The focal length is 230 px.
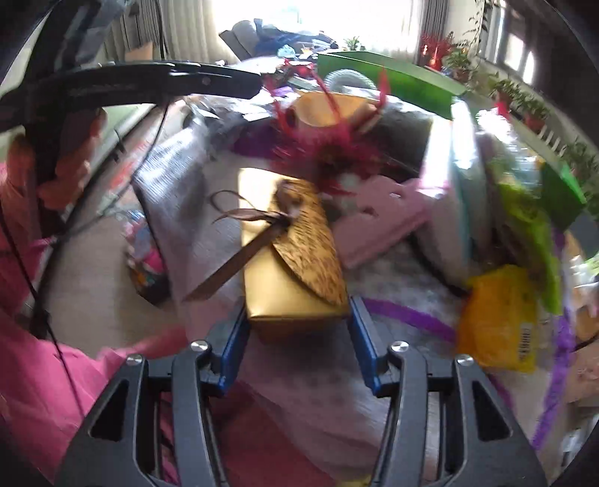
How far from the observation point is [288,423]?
0.344ft

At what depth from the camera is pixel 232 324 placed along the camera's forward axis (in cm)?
8.8

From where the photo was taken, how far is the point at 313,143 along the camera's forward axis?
18.0cm

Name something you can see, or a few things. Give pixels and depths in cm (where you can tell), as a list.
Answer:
- gold gift box (288, 277): 10.5 cm
- yellow packet (498, 315)

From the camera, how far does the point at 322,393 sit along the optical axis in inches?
4.51

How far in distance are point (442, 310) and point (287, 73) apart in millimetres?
853

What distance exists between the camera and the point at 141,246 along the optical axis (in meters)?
0.652

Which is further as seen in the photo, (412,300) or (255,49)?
(255,49)

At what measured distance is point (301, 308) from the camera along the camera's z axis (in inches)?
3.82

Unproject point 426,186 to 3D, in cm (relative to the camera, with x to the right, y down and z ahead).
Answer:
(7.9, -3.6, 12.6)

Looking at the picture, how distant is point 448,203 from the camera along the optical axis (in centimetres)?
11.2

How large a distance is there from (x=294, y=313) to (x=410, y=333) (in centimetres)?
8.6

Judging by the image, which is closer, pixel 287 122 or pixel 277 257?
pixel 277 257

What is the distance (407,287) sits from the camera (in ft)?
0.488

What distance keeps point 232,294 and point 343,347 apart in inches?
3.12

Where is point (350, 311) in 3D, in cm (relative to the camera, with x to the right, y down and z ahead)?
(2.3, 3.1, 10.0)

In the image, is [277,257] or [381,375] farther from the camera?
[277,257]
